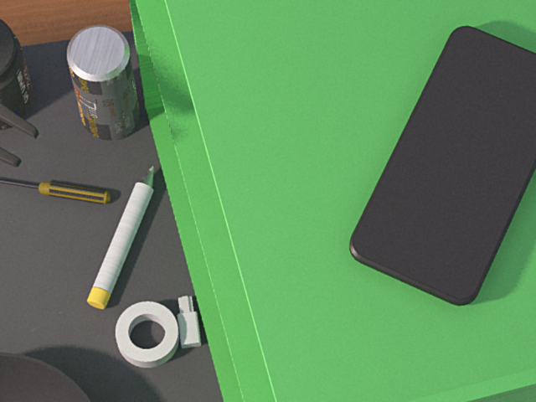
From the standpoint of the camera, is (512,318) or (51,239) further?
(51,239)

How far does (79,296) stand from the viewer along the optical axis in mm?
1566

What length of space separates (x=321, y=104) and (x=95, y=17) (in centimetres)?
145.2

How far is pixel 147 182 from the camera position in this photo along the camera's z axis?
5.214 feet

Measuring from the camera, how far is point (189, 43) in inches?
39.63

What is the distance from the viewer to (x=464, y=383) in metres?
0.94

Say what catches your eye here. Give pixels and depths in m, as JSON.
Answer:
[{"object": "marker", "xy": [121, 241], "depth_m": 1.566}]

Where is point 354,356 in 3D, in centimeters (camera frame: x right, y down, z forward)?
(4.6, 8.2, 94.1)

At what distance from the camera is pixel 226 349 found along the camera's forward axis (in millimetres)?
1540

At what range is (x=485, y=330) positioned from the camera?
3.104 ft

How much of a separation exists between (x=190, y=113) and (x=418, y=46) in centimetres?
33.2

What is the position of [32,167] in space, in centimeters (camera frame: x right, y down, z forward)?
(-21.2, -3.0, 161.0)

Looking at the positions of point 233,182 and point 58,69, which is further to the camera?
point 58,69

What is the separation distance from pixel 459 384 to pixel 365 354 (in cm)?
5.1

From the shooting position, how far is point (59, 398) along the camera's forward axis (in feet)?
4.92

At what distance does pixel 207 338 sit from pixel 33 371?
0.15m

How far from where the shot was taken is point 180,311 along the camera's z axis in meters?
1.55
